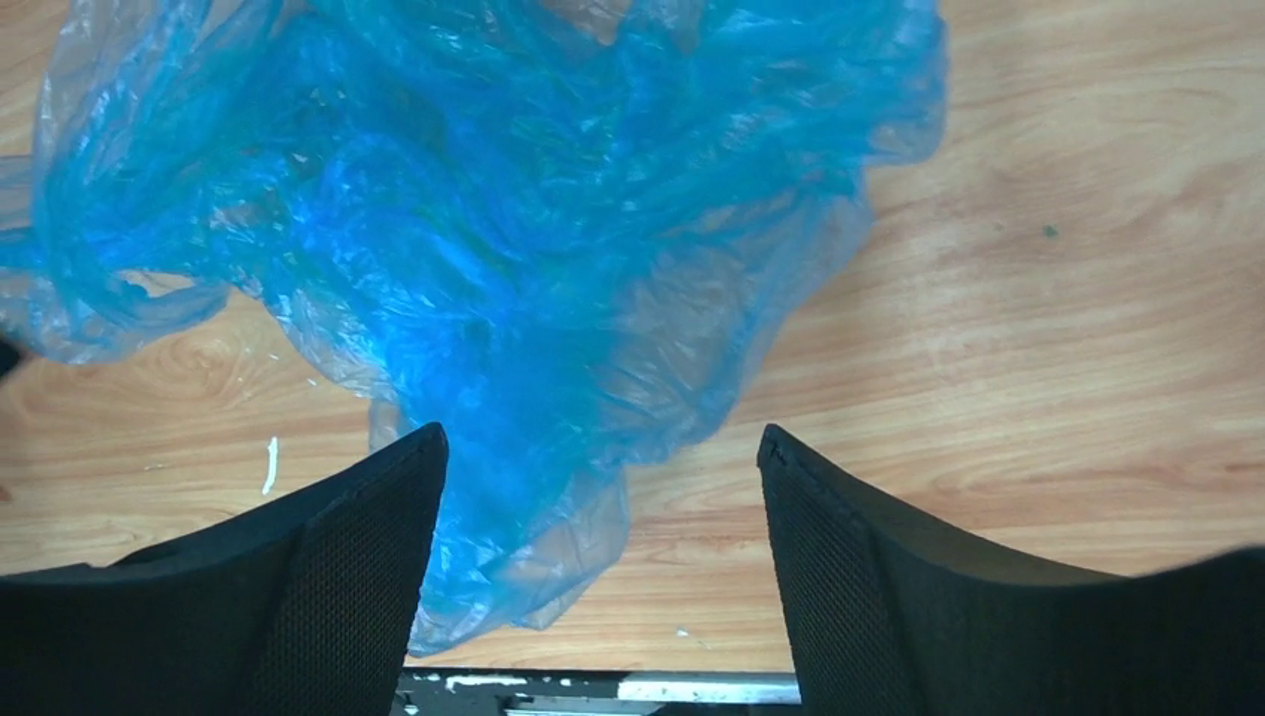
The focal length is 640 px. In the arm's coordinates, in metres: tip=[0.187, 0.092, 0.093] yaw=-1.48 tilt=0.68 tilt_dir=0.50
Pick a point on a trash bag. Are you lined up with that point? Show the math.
Trash bag: pixel (524, 193)
Going straight down, the gripper lands at: (673, 362)
Error right in the picture ≈ -0.047 m
Error up in the picture ≈ 0.056 m
Picture right, in the arm's axes = (cos(yaw), sin(yaw)) = (cos(-1.48), sin(-1.48)) = (0.091, -0.996)
Picture up, in the arm's axes = (-sin(yaw), cos(yaw)) = (0.996, 0.091)
Move = error right × picture right + error up × picture up = -0.047 × (0.091, -0.996) + 0.056 × (0.996, 0.091) = (0.051, 0.052) m
New position = tip + move = (0.187, 0.092) + (0.051, 0.052) = (0.238, 0.144) m
Distance to move = √(0.051² + 0.052²) = 0.073 m
Lined up (within 0.02 m)? 0.073 ≥ 0.02, so no
